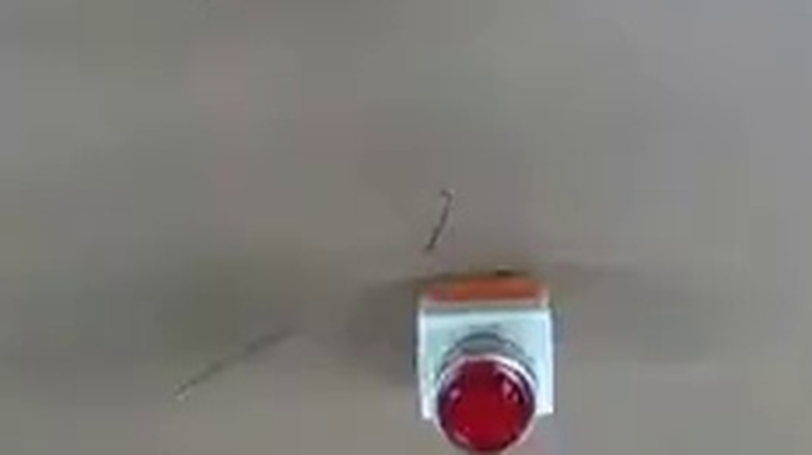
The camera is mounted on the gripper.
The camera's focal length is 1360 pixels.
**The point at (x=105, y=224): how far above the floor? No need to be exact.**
0 mm

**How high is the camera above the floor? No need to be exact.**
400 mm

